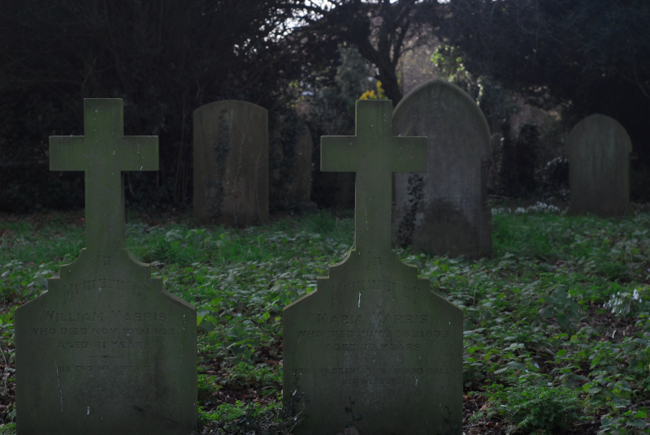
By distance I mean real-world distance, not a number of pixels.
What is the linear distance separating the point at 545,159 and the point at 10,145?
13802mm

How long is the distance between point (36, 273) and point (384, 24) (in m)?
11.7

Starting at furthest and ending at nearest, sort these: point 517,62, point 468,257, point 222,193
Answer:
point 517,62 → point 222,193 → point 468,257

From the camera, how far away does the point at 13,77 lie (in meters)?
11.2

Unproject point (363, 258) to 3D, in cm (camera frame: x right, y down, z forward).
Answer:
(20, 21, 331)

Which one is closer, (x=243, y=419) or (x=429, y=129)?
(x=243, y=419)

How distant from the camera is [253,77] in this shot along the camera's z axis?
12.8m

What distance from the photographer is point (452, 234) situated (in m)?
7.85

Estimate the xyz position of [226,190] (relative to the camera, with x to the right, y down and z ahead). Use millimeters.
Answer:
(-1545, -426, 10242)

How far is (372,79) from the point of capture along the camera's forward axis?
27281mm

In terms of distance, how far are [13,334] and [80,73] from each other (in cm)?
827

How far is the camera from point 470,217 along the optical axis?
25.6 feet

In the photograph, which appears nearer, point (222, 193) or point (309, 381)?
point (309, 381)

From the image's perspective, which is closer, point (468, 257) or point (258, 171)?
point (468, 257)

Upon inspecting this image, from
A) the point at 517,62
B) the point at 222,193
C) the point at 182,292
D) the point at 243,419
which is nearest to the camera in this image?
the point at 243,419

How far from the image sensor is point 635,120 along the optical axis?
15.7 meters

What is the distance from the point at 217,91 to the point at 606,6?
8176mm

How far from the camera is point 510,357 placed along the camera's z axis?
412cm

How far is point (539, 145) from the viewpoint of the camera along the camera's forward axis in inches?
706

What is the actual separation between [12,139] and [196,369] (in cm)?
1017

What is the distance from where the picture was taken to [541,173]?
57.5 ft

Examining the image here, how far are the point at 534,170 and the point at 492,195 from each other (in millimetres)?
1614

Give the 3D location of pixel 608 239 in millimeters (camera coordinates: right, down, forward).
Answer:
(3485, 275, 8055)
